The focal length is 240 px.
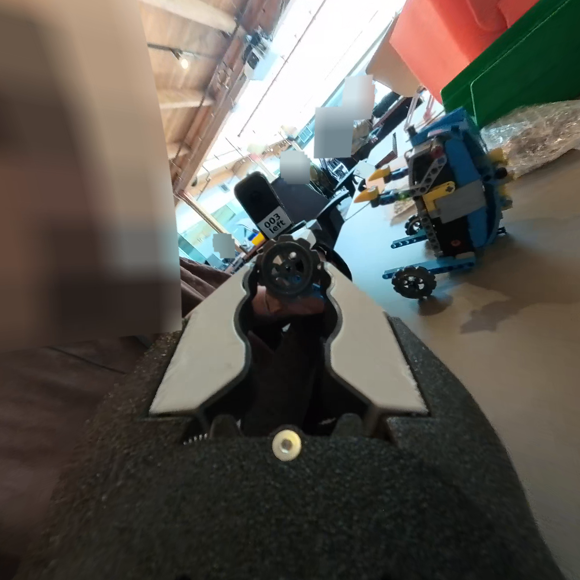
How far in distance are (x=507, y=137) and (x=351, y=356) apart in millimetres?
346

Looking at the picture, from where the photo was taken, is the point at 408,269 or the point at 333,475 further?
the point at 408,269

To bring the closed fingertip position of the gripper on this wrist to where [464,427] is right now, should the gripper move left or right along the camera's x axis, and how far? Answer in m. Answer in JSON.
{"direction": "right", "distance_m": 0.043}

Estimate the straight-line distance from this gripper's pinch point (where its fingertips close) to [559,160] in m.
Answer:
0.317

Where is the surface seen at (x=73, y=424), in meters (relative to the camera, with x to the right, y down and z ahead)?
(-0.217, 0.134, 0.243)

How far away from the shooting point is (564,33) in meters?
0.273

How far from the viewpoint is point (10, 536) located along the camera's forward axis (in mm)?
189

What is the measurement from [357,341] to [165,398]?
0.060m

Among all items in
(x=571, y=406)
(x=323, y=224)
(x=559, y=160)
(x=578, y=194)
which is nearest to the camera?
(x=571, y=406)

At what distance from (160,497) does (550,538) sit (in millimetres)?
152

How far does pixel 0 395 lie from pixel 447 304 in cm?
42.5

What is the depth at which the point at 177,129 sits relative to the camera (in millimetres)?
4758

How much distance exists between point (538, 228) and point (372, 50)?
6449 millimetres

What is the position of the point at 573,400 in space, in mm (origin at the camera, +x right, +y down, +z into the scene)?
(140, 55, 120)

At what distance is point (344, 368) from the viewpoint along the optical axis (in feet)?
0.239

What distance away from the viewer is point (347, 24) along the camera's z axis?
445.4 cm

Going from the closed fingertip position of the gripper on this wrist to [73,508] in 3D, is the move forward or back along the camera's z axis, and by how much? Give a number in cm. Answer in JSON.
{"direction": "back", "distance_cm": 10.6}

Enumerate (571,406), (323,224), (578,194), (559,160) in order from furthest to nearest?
(323,224), (559,160), (578,194), (571,406)

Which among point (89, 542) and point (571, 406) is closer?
point (89, 542)

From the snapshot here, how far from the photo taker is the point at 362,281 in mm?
376

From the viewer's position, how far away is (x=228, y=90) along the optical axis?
4.340 metres

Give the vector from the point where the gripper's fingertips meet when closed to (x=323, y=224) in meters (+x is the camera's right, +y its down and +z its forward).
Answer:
(0.160, -0.295, 1.001)

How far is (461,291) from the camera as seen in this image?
0.725 ft

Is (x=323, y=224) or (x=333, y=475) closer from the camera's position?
(x=333, y=475)

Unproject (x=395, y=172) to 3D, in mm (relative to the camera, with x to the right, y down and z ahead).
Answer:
(114, -126, 261)

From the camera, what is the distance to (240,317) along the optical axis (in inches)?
3.82

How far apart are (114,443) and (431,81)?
0.986m
